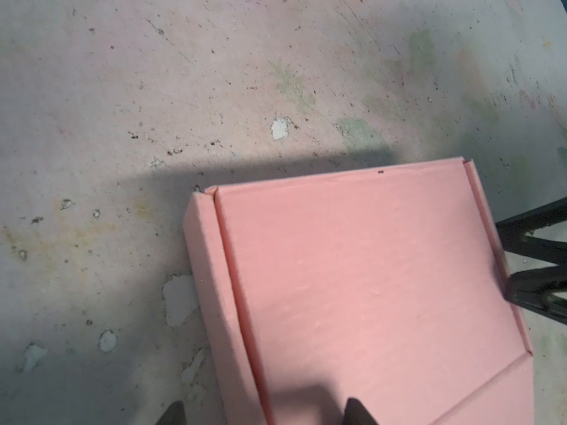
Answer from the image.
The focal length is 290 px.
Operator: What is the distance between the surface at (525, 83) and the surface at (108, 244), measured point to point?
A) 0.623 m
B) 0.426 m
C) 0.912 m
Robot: B)
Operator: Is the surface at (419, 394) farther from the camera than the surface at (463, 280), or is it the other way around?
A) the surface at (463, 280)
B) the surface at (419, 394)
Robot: A)
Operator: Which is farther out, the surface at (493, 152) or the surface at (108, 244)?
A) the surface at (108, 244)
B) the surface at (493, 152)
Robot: B)
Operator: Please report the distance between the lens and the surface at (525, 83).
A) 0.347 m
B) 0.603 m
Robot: A)
